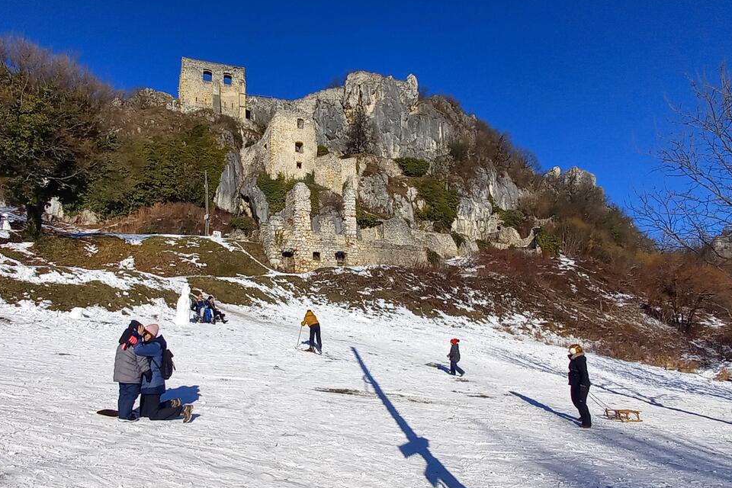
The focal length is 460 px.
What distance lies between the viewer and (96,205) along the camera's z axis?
37817mm

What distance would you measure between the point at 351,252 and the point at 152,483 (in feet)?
85.4

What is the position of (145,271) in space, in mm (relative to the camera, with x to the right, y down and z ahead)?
(-10491, 1308, 22493)

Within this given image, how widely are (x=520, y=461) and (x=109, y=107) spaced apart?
30159 millimetres

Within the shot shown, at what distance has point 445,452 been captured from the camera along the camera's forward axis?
5836 mm

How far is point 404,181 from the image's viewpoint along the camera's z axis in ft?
160

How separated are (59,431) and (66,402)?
4.51 feet

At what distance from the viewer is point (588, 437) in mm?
7353

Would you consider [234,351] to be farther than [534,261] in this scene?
No

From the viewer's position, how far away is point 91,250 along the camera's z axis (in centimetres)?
2334

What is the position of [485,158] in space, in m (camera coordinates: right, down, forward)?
(15.08, -10.74, 58.19)

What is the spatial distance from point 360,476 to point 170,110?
5664 cm

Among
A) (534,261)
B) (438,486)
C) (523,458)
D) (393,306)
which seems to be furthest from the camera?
(534,261)

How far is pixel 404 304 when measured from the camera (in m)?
23.7

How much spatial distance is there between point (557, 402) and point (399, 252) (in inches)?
875

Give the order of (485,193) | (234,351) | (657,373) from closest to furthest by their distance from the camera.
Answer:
(234,351) → (657,373) → (485,193)

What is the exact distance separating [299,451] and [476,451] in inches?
92.0

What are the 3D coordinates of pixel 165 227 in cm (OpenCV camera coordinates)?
(-1570, -126, 3720)

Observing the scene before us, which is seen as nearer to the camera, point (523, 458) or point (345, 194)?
point (523, 458)

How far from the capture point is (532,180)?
61473 mm

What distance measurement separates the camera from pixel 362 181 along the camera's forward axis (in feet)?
148

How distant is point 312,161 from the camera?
43.4 metres

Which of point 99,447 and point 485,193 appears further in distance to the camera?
point 485,193
